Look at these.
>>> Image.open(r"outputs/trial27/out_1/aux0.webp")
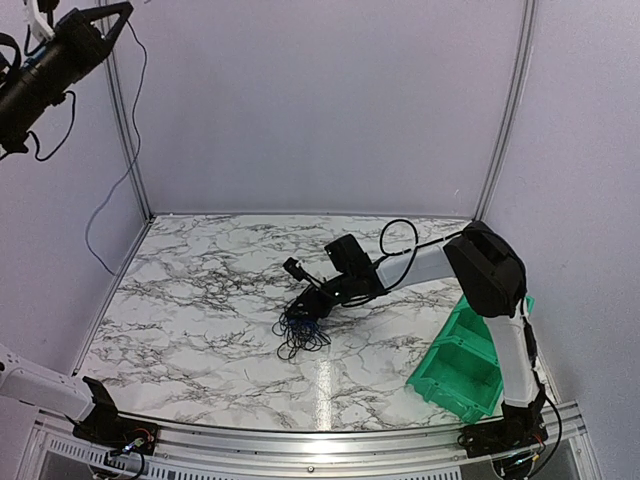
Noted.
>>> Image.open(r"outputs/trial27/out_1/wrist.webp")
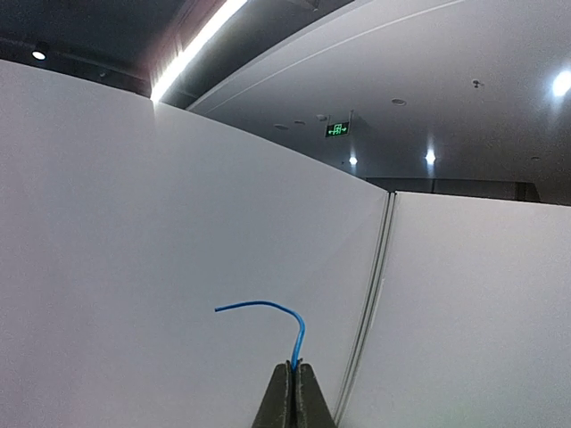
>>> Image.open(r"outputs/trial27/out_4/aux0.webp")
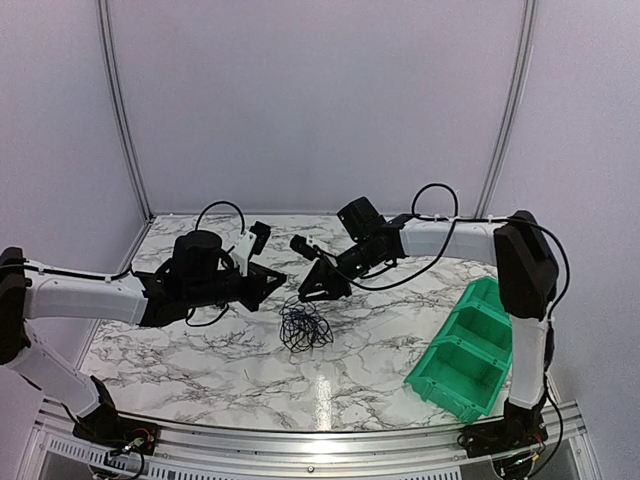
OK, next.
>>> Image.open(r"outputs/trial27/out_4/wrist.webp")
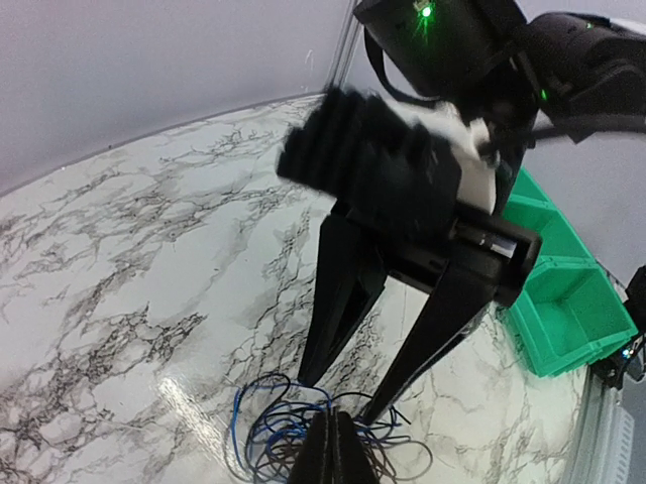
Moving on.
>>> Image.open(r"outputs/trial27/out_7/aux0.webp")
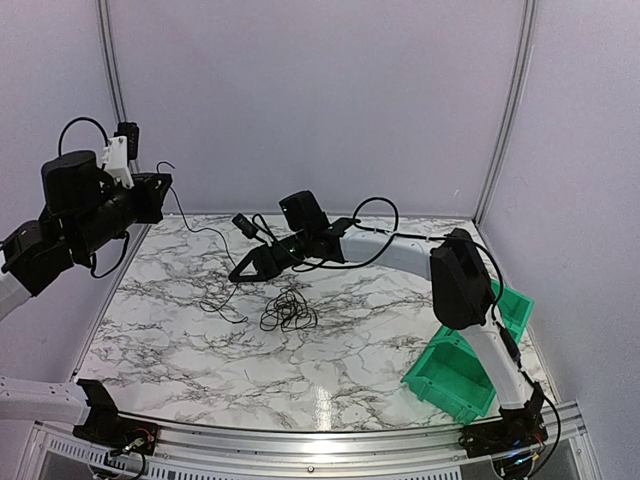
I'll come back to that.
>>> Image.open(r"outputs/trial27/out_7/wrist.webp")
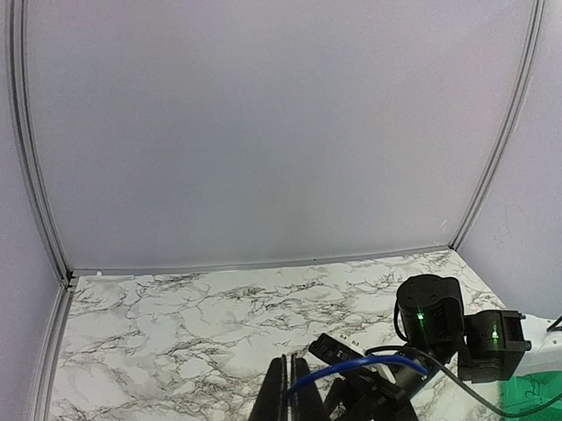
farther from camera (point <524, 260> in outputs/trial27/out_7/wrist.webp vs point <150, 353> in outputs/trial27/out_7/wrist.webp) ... point <524, 260> in outputs/trial27/out_7/wrist.webp
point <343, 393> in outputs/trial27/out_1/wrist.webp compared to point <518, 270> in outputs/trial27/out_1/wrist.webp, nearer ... point <518, 270> in outputs/trial27/out_1/wrist.webp
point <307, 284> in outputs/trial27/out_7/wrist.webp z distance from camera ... 2.2 ft
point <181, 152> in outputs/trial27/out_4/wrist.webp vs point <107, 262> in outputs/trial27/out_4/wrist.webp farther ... point <181, 152> in outputs/trial27/out_4/wrist.webp
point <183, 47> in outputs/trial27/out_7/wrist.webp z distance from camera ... 1.4 ft
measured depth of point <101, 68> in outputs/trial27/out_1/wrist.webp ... 9.6 ft
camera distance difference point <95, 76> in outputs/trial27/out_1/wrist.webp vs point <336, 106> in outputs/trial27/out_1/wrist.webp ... 1.4 ft
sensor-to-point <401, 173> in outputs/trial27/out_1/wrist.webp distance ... 12.6 ft
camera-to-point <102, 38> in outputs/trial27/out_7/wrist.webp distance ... 1.2 ft
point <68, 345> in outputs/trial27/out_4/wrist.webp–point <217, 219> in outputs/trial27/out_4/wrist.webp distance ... 0.7 ft
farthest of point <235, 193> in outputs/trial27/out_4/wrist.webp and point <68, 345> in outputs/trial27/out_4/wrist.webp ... point <235, 193> in outputs/trial27/out_4/wrist.webp
